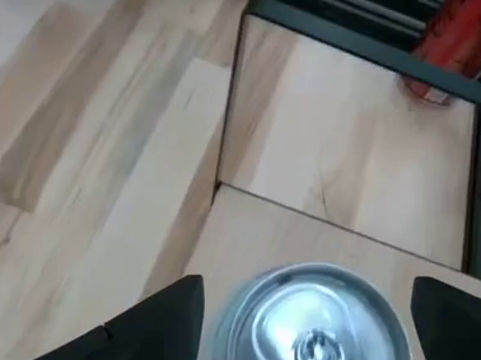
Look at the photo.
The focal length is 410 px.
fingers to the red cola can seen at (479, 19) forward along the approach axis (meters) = 0.251
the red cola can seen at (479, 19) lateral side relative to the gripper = right
